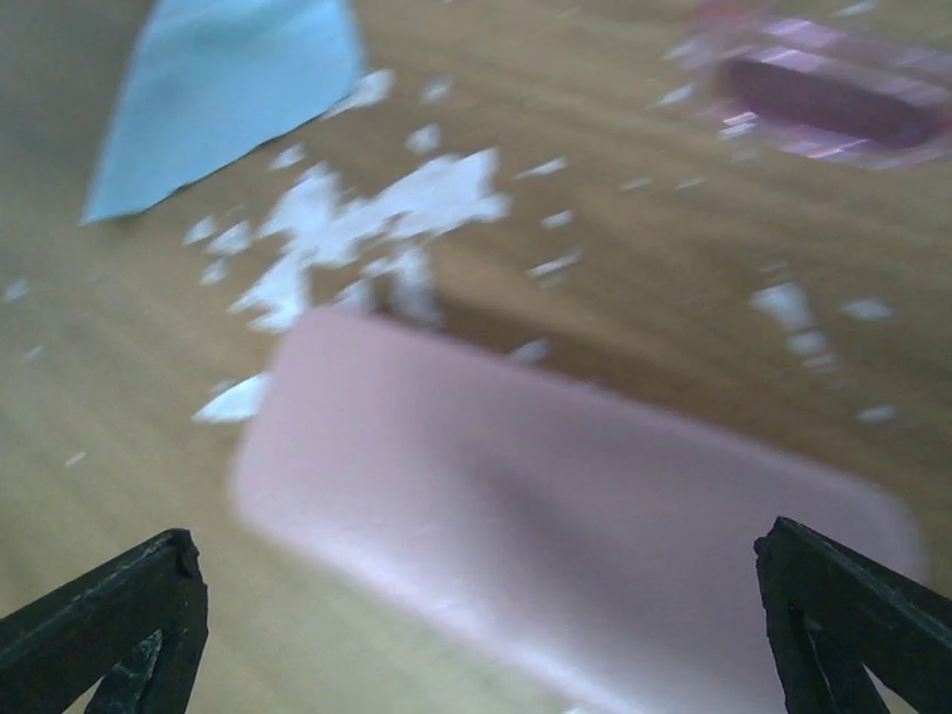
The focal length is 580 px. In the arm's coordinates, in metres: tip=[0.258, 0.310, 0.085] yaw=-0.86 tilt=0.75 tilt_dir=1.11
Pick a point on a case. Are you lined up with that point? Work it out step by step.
Case: at (565, 521)
Going straight down, the gripper lands at: (549, 535)
Gap right in the picture ≈ 0.004 m
Gap up in the picture ≈ 0.003 m
Picture right, in the arm's axes = (cos(yaw), sin(yaw)) = (cos(-0.86), sin(-0.86)) = (0.652, -0.758)
Picture up, in the arm's axes = (-sin(yaw), cos(yaw)) = (0.758, 0.652)
Move = gap right × picture right + gap up × picture up = 0.004 × (0.652, -0.758) + 0.003 × (0.758, 0.652) = (0.005, -0.001) m
Target = tip + move = (0.258, 0.310) + (0.005, -0.001) = (0.263, 0.309) m
Length of the move = √(0.005² + (-0.001)²) = 0.005 m
Lined up (within 0.02 m)? 0.005 < 0.02, so yes
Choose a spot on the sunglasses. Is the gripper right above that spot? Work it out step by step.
Sunglasses: at (833, 89)
Going straight down, the gripper lands at: (549, 535)
Gap right in the picture ≈ 0.079 m
Gap up in the picture ≈ 0.117 m
Picture right, in the arm's axes = (cos(yaw), sin(yaw)) = (cos(-0.86), sin(-0.86)) = (0.652, -0.758)
Picture up, in the arm's axes = (-sin(yaw), cos(yaw)) = (0.758, 0.652)
Move = gap right × picture right + gap up × picture up = 0.079 × (0.652, -0.758) + 0.117 × (0.758, 0.652) = (0.140, 0.016) m
Target = tip + move = (0.258, 0.310) + (0.140, 0.016) = (0.398, 0.326) m
Length of the move = √(0.140² + 0.016²) = 0.141 m
Lined up (within 0.02 m)? 0.141 ≥ 0.02, so no
